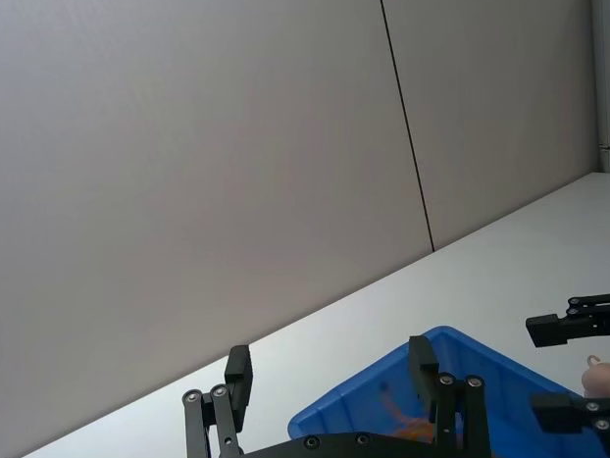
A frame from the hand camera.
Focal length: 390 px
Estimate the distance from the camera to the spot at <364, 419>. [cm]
~35.7 centimeters
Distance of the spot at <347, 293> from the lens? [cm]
~67.8 centimeters
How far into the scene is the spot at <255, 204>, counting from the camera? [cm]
~57.9 centimeters
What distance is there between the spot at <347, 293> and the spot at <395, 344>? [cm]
~18.6 centimeters
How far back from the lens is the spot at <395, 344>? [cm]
~50.1 centimeters
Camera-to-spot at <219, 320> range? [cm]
~59.2 centimeters
